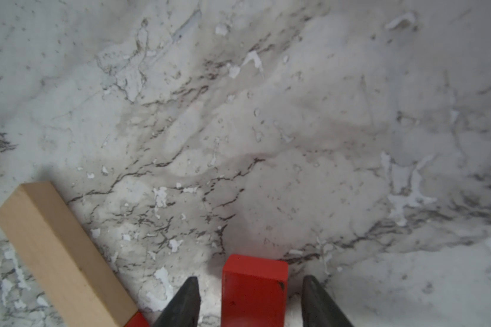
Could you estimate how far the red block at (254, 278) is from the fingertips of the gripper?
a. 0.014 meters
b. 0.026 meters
a. 0.014 meters
